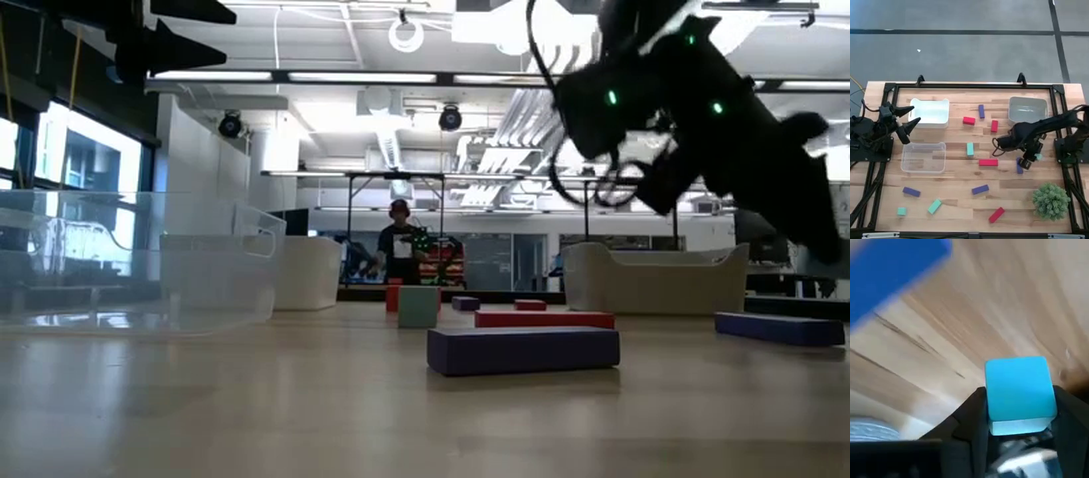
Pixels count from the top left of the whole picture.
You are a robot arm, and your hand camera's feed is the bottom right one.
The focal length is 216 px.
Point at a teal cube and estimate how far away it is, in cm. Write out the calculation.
Pixel: (1020, 395)
Edge pixels: (1017, 357), (1024, 434)
Size in pixels = √((1024 − 1017)² + (434 − 357)²) = 77 px
Real size ≈ 3.6 cm
Depth = focal length × real size / size in pixels = 216 × 3.6 / 77 = 10.1 cm
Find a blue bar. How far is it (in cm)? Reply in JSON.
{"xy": [874, 279], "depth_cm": 10.6}
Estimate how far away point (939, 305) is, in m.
0.131
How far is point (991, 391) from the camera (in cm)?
9.3
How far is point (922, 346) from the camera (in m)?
0.155
